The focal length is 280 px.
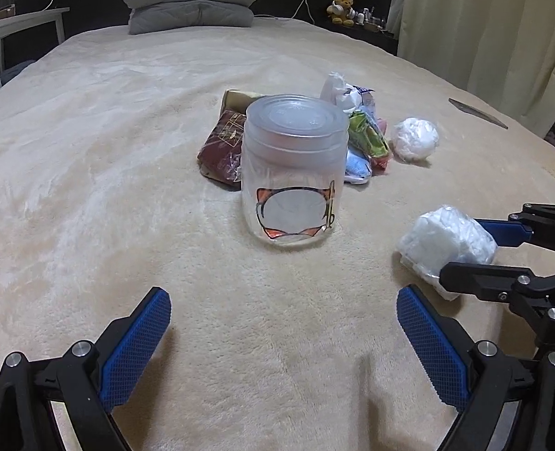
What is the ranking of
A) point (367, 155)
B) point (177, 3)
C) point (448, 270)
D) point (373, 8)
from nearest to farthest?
point (448, 270) < point (367, 155) < point (177, 3) < point (373, 8)

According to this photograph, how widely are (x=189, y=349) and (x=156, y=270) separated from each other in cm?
4.9

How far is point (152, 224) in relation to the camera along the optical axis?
0.17 metres

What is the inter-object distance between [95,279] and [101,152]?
5.81 inches

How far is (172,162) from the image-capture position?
0.739 feet

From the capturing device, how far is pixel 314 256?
0.17 m

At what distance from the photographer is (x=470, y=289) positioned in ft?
0.41

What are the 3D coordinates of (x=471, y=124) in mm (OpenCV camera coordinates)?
(387, -197, 444)

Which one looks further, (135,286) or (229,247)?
(229,247)

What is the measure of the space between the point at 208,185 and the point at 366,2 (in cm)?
230.9

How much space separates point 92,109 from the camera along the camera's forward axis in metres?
0.29

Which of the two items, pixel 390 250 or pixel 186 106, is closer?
pixel 390 250

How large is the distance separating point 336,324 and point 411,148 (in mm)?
217

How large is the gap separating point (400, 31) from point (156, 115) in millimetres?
2055

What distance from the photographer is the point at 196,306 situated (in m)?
0.14

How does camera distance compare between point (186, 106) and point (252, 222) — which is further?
point (186, 106)

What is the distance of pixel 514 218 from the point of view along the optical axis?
0.14 meters

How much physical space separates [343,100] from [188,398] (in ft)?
0.85

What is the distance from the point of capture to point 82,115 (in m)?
0.28

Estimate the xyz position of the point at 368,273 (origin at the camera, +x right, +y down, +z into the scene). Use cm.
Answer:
(5.6, 3.0, 16.8)

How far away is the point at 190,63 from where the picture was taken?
47.0 cm

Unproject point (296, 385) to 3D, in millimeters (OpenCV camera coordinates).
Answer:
(9, 79, 123)

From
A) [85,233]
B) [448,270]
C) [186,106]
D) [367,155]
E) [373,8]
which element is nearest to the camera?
[448,270]
